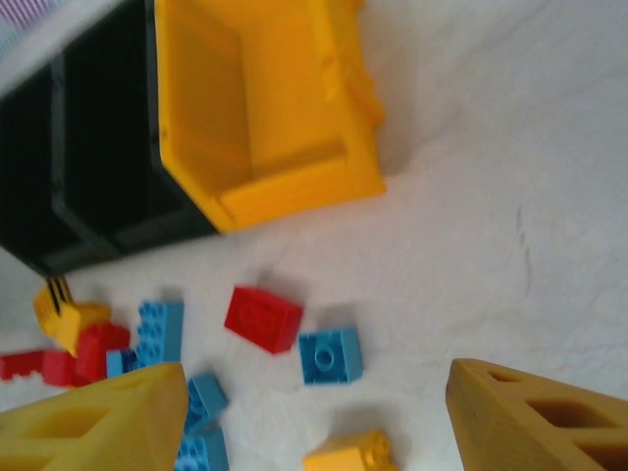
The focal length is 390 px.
in the photo, which way should the gripper shift sideways to get out of the way of the yellow brick at (347, 453)?

left

Along the image's horizontal axis, which side of the jaws does the blue square brick at (329, 356) fall on?

right

To land on the blue square brick at (329, 356), should the yellow brick at (347, 453) move up or down on screen?

up

